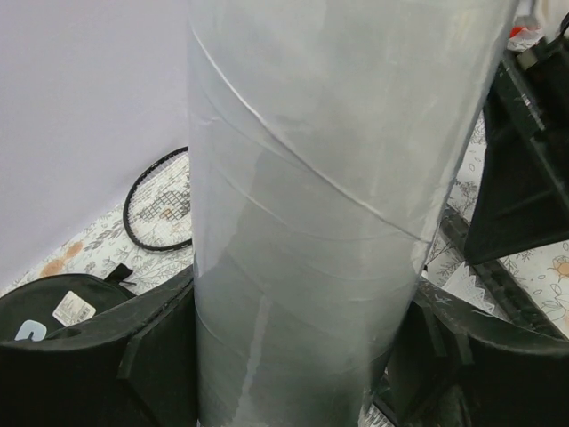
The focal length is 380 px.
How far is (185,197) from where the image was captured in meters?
0.58

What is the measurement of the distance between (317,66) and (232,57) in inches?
0.56

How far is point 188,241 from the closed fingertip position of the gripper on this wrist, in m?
0.38

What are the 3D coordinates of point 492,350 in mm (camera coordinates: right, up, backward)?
(34, -22, -60)

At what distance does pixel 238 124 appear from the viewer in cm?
6.6

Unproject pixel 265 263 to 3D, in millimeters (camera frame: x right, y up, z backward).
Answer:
(-4, -10, -76)

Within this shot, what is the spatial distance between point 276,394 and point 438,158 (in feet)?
0.22

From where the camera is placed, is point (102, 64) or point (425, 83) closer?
point (425, 83)

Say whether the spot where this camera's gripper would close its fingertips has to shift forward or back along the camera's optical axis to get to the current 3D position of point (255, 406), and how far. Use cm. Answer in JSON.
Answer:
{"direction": "back", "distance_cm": 5.1}

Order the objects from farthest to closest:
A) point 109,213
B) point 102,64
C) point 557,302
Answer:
point 109,213 > point 102,64 > point 557,302

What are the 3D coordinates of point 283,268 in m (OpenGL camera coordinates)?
(0.000, -0.011, -0.075)

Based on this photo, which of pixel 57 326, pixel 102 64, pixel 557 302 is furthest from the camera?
pixel 102 64

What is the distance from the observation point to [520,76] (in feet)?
0.61

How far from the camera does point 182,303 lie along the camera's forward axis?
0.327 feet

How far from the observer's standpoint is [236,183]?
2.81 inches

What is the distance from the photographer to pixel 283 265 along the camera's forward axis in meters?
0.07

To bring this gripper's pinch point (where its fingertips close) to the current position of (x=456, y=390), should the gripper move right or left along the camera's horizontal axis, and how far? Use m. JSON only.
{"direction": "right", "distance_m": 0.027}

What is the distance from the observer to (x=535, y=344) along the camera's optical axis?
2.45 inches

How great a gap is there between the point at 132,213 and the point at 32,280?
17.5 centimetres

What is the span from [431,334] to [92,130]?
622 mm

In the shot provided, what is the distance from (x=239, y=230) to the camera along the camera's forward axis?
0.08m

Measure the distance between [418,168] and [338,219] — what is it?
17 mm

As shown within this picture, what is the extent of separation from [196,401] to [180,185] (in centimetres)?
52.0

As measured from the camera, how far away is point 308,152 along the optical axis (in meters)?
0.06

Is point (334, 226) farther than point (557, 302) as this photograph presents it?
No

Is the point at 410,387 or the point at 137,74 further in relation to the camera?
the point at 137,74

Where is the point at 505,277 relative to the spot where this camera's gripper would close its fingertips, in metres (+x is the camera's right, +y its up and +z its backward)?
(0.177, -0.033, -0.157)
